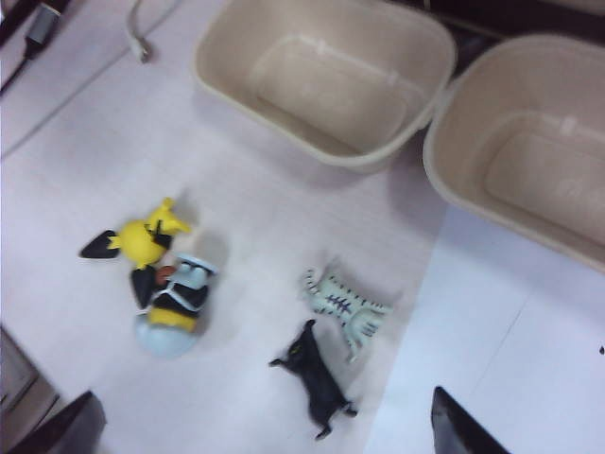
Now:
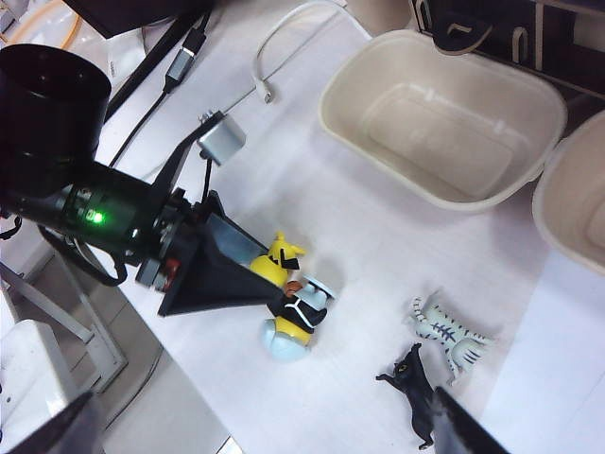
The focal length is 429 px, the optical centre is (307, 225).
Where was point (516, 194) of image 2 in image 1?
[408, 146]
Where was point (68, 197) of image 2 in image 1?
moved
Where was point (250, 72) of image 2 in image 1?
[124, 29]
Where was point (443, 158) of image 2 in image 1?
[337, 115]
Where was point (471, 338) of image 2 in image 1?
[368, 308]
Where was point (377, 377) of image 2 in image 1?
[271, 363]
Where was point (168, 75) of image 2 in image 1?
[29, 37]
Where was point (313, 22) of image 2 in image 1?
out of view
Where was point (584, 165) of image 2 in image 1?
[477, 110]
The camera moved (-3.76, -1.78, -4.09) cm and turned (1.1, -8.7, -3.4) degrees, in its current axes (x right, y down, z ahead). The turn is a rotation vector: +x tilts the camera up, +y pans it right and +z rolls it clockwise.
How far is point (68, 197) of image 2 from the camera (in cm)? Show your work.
In image 1: it moved, so can't triangulate
Depth by eye: about 26.2 cm
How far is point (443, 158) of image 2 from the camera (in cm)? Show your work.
In image 1: (337, 115)
Lens distortion: small
Corrected for the turn = (337, 115) rotated by (-1.1, 8.7, 3.4) degrees = (410, 125)
Parallax in x = 410 - 443 = -33 px
Pixels from centre = 410 - 307 = 103 px
Depth = (focal length * move right - pixels from centre * move ahead) / parallax = (429 * (-3.76) - 103 * (-4.09)) / (-33) = (-1613.04 - (-421.27)) / (-33) = -1191.77 / (-33) = 36.1 cm
